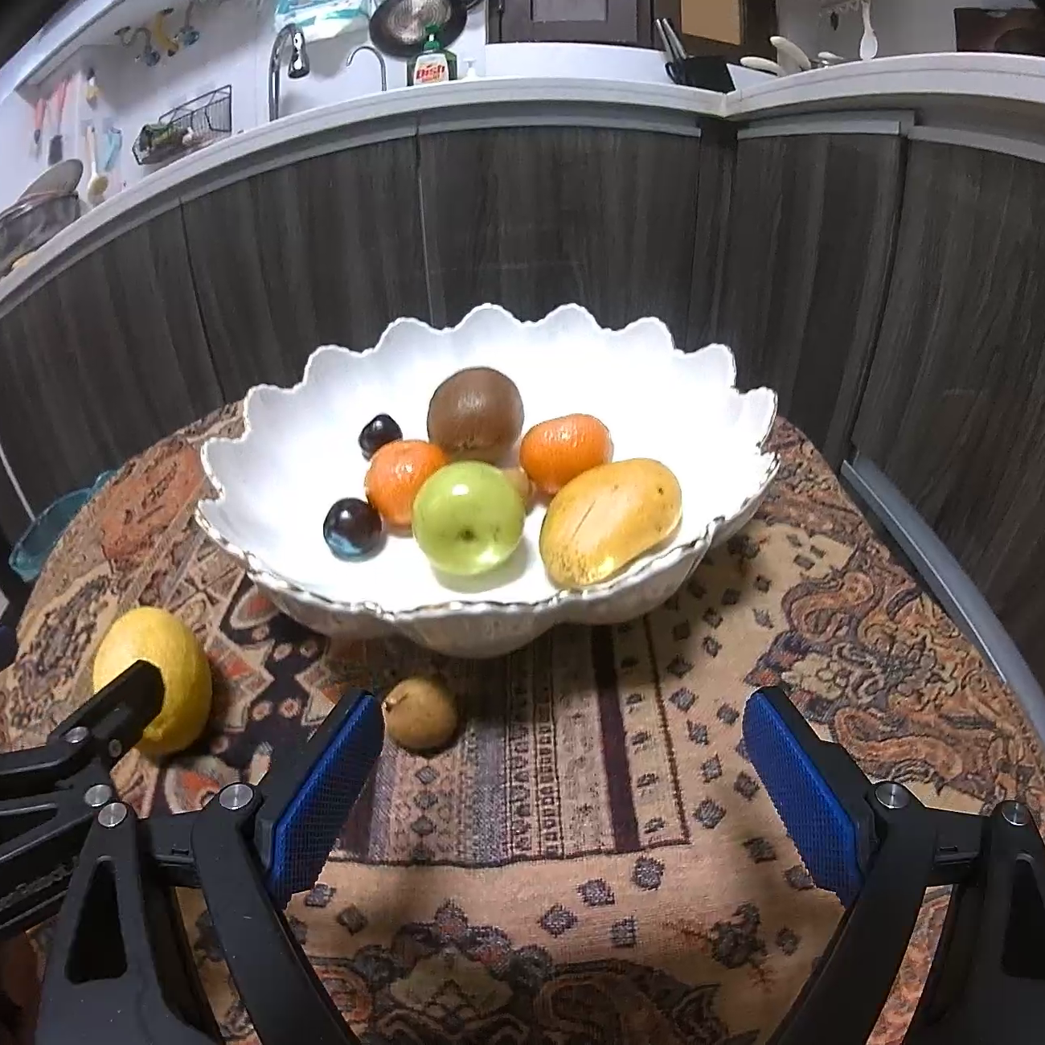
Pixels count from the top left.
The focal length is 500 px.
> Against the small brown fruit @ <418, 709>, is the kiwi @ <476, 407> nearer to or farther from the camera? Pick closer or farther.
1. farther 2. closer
1. farther
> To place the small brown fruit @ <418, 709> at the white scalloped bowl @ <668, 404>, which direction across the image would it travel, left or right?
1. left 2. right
2. right
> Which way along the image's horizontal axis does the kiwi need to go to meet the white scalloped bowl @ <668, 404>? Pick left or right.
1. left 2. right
2. right
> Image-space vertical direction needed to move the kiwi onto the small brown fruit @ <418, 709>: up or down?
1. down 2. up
1. down
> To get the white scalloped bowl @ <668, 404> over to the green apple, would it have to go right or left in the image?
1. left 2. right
1. left
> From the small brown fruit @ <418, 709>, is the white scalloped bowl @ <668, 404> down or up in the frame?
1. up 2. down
1. up
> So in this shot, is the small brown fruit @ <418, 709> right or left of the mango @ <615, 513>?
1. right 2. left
2. left
